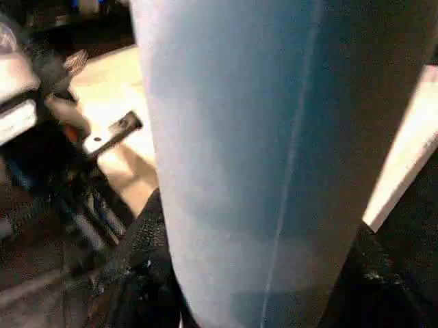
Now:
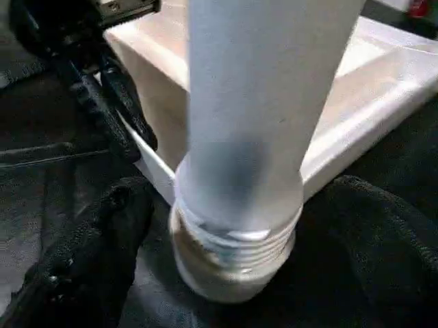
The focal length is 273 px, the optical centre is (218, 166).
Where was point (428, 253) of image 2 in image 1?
on the gripper
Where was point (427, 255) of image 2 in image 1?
on the gripper
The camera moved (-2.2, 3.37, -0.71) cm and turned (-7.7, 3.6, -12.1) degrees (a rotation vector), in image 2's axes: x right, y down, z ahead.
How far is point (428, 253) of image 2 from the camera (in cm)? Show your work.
Match in image 1: it moves with the camera, so can't triangulate
Depth by eye ≈ 6.1 cm
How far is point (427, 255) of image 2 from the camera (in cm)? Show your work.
Match in image 1: it moves with the camera, so can't triangulate
Depth by eye ≈ 6.1 cm
